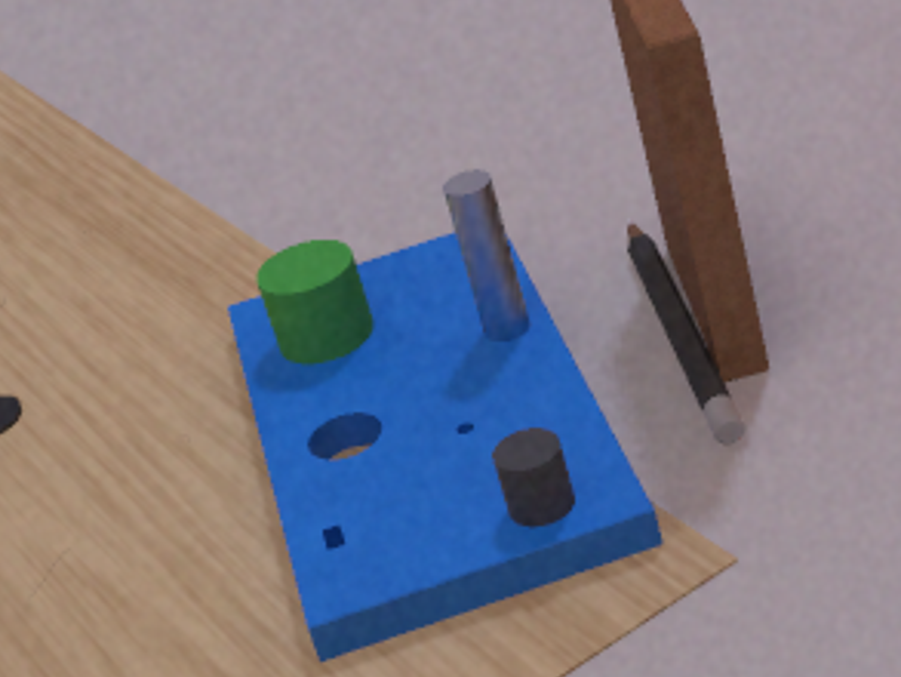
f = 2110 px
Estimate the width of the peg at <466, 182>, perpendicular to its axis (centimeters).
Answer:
1.3
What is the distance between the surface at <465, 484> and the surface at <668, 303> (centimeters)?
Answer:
8.8
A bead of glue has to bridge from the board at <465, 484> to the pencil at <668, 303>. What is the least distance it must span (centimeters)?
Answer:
2.3
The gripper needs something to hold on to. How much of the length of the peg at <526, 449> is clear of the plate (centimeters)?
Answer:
1.7
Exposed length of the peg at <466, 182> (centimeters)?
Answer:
4.6
